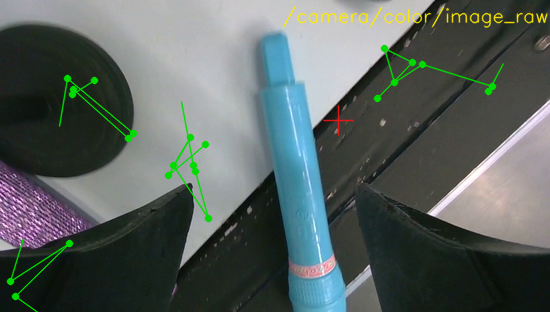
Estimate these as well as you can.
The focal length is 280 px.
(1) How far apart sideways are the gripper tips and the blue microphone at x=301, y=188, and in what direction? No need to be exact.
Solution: 2cm right
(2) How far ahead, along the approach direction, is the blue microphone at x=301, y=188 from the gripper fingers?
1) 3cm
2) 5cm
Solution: 1) 3cm
